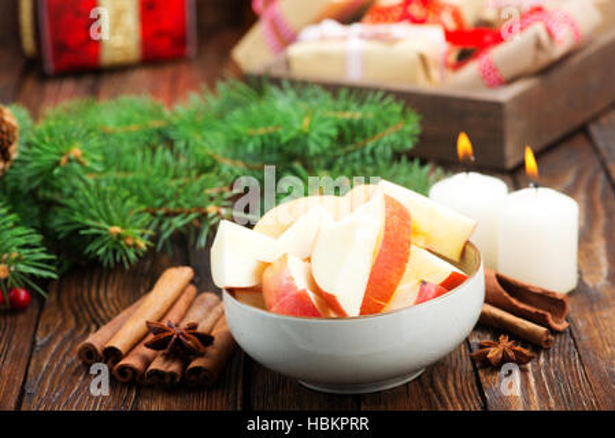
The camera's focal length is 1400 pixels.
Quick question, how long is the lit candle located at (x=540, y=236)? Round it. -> About 8 centimetres
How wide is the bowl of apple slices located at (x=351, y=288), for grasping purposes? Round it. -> About 12 centimetres
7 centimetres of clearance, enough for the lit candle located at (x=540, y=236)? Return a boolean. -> True
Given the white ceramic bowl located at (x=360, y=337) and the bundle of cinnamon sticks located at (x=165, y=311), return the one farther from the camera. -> The bundle of cinnamon sticks
